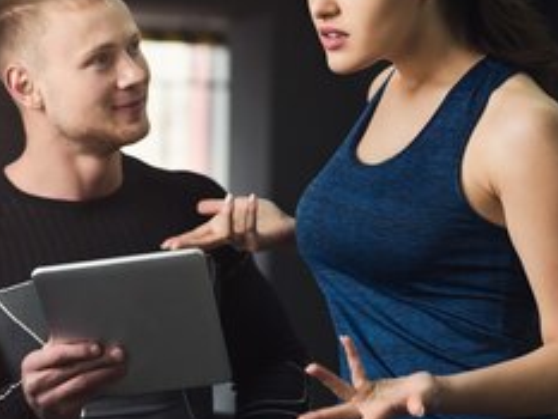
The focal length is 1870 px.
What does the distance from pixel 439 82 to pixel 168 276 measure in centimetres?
33

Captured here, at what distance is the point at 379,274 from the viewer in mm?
1787

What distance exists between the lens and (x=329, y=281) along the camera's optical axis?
1860 mm

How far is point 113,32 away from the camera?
6.79 feet

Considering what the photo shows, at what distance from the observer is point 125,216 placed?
210 cm

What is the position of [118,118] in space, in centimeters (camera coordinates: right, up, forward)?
(-18, 10, 206)

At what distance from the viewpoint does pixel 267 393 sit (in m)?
2.16

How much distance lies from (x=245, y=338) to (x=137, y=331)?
1.20 feet

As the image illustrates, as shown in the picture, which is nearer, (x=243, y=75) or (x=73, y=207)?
(x=73, y=207)

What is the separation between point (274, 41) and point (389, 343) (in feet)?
28.1

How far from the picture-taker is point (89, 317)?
5.95 feet

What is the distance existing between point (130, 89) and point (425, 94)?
39cm

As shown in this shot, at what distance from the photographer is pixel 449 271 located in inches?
69.3

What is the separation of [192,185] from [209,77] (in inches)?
389

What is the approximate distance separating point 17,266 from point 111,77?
0.77ft

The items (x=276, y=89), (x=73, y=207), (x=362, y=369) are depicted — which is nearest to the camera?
(x=362, y=369)

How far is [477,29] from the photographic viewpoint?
186 centimetres

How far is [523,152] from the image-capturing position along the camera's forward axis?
169 centimetres

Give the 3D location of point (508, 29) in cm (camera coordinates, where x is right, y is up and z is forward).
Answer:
(23, 18, 185)

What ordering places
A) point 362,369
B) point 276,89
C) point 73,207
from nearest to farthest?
point 362,369, point 73,207, point 276,89

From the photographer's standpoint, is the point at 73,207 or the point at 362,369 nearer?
the point at 362,369

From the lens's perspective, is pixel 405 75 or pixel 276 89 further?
pixel 276 89

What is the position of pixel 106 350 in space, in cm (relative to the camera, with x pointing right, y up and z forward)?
(-17, -14, 183)
